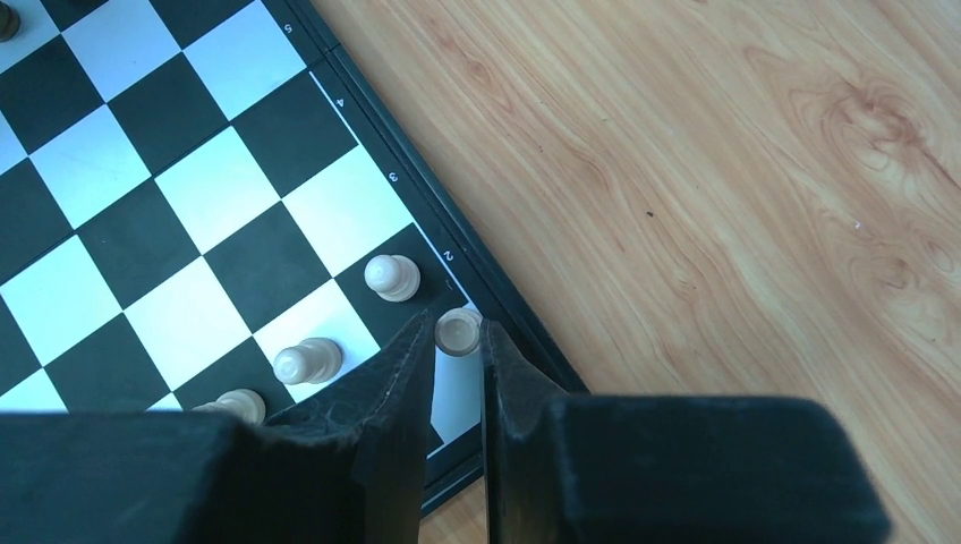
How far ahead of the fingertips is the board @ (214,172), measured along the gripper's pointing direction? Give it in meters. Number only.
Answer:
0.061
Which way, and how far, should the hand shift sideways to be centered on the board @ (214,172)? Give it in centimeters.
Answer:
left: 9.2
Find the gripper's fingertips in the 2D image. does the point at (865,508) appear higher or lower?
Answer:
lower
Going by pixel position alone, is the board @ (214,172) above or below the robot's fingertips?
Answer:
above
